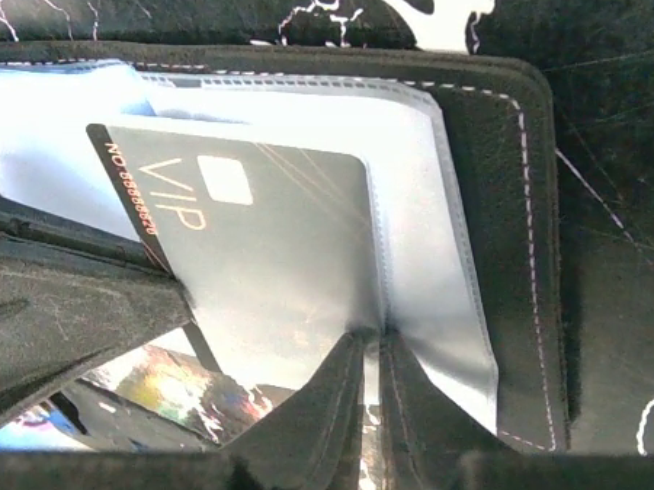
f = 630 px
1. Dragging the card holder located at (490, 90) to the right in the image: away from the centre or toward the centre?
away from the centre
2. To slip past the card holder located at (490, 90) without contact, should the gripper travel along the right or left part of the frame?
left
